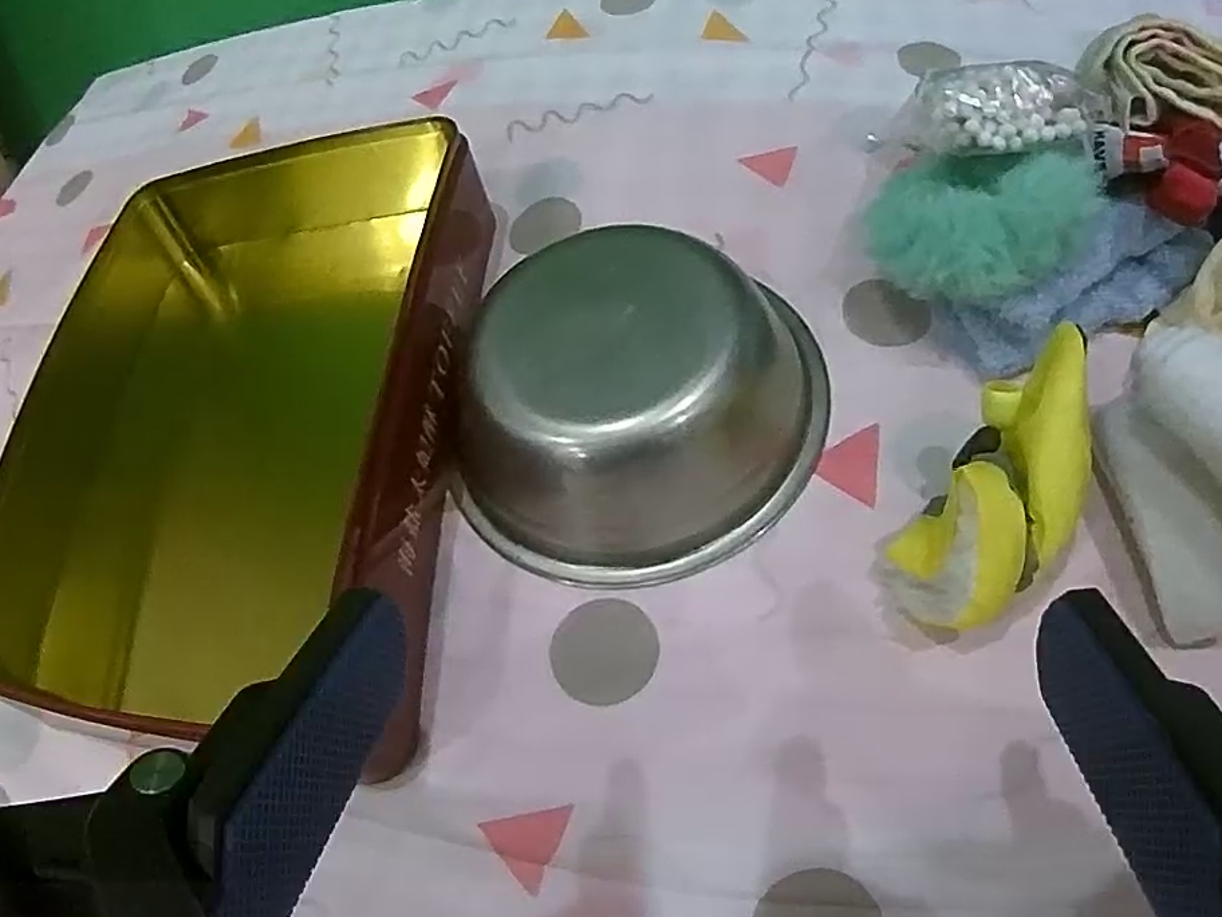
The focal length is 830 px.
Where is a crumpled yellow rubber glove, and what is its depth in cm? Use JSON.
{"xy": [996, 490], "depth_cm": 18.9}
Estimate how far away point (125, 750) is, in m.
0.203
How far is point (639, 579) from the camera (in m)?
0.234
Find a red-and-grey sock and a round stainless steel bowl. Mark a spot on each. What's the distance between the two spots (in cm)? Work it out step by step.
Red-and-grey sock: at (1197, 161), depth ≈ 22.2 cm
Round stainless steel bowl: at (641, 396), depth ≈ 22.5 cm
Gap across the image ≈ 18.5 cm
Depth gap = 22.5 − 22.2 = 0.3 cm
Straight-line distance = √(gap across the image² + depth gap²) = √(18.5² + 0.3²) = 18.5 cm
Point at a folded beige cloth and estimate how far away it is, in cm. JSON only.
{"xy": [1183, 67], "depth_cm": 24.3}
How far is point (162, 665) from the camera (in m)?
0.223
